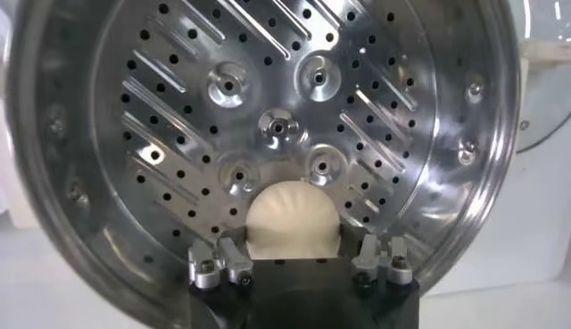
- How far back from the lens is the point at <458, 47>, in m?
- Around 0.214 meters.
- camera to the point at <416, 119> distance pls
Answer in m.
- The camera is 0.253 meters from the point at <416, 119>.
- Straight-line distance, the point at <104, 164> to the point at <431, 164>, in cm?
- My estimate is 25.9 centimeters.
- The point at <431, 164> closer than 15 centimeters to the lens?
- no
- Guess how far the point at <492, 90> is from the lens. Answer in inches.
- Estimated at 7.8 inches.
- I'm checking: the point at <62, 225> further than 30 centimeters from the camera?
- no
